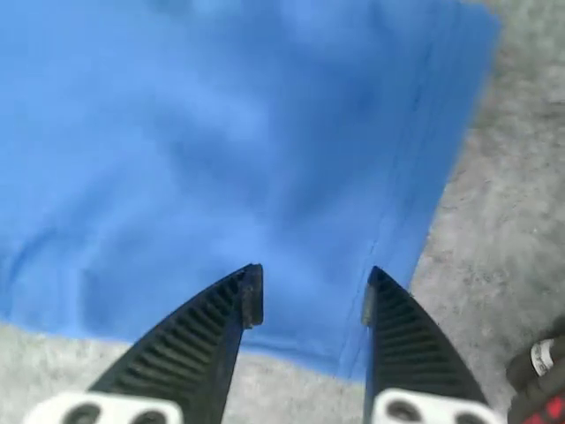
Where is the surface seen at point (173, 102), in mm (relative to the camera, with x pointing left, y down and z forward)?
(43, -40, 146)

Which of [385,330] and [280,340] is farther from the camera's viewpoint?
[280,340]

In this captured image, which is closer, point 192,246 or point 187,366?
point 187,366

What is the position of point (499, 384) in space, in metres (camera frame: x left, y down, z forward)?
(-0.105, 0.087, 0.201)

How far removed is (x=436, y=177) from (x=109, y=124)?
0.126 m

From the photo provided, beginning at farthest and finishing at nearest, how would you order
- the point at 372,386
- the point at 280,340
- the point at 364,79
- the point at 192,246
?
the point at 280,340, the point at 192,246, the point at 364,79, the point at 372,386

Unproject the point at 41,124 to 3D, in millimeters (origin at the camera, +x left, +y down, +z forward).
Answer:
(94, -33, 150)

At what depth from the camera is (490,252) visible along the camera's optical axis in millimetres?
169

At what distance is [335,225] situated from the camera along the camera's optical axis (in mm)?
166

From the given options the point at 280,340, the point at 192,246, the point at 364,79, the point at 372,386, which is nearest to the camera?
the point at 372,386

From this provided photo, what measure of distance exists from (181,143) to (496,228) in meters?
0.131

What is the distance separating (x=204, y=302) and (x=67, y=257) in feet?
0.322

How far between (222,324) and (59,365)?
149mm

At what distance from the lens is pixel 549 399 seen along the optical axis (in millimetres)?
161

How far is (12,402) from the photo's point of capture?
0.214 m

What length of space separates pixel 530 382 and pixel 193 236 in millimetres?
160

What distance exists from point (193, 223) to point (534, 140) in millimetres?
136

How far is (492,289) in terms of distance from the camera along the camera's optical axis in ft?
0.581

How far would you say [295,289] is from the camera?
17.9 cm

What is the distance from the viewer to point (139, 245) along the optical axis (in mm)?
171

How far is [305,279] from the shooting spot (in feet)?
0.581

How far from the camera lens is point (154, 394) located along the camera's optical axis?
0.079 metres

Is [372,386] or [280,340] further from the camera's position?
[280,340]
